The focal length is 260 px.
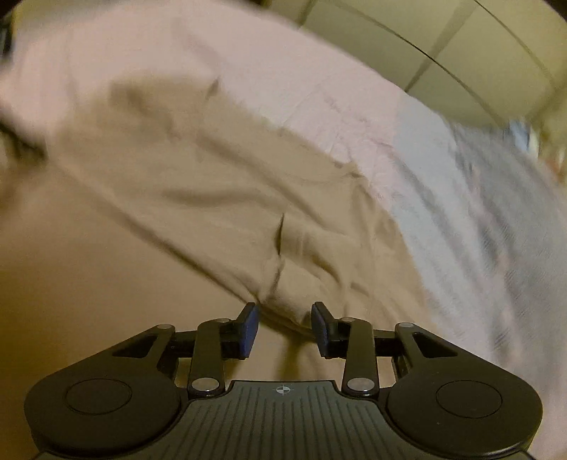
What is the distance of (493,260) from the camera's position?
0.33 metres

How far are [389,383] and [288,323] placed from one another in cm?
7.9

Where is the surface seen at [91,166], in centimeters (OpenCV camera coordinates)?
(-14.6, -6.7, 16.8)

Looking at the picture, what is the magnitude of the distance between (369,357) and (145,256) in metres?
0.14

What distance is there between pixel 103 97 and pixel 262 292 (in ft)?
0.92

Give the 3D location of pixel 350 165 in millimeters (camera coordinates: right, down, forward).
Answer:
(92, -101, 299)

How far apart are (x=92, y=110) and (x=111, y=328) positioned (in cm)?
22.8

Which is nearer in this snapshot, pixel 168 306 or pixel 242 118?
pixel 168 306

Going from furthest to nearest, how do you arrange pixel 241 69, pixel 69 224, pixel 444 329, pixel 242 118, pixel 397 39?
1. pixel 397 39
2. pixel 241 69
3. pixel 242 118
4. pixel 444 329
5. pixel 69 224

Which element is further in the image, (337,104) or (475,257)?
(337,104)

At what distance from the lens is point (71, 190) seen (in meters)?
0.15

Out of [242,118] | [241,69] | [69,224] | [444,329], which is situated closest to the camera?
[69,224]

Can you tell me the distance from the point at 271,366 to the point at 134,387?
0.10 m

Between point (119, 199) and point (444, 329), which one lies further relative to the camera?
point (444, 329)

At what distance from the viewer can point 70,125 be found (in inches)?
7.12

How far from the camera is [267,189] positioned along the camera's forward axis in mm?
219

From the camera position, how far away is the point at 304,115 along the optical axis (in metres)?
0.33

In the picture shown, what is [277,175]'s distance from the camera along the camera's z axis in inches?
9.29

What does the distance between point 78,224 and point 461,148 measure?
0.87 metres

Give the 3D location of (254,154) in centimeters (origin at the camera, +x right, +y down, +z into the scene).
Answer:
(-1.8, -9.1, 24.2)

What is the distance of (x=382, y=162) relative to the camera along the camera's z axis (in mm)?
340

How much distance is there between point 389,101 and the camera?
0.56 meters

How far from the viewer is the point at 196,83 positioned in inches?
11.36
